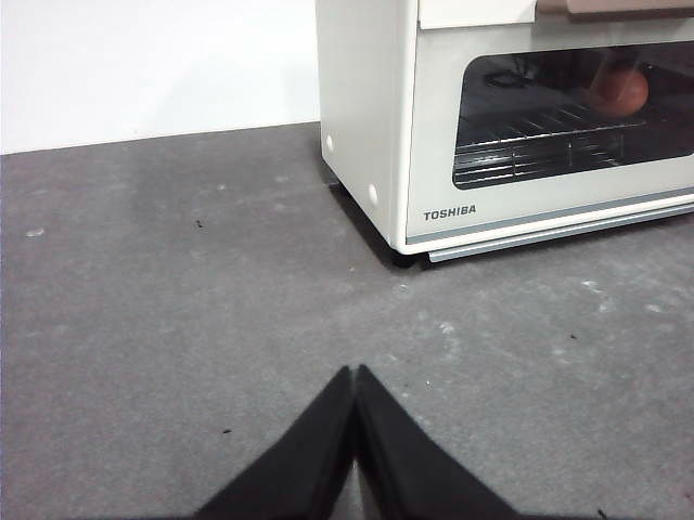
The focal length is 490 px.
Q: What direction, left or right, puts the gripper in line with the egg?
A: Right.
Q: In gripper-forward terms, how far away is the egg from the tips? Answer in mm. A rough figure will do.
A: ~263 millimeters.
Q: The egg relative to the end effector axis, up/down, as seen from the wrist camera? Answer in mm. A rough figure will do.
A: Up by 60 millimeters.
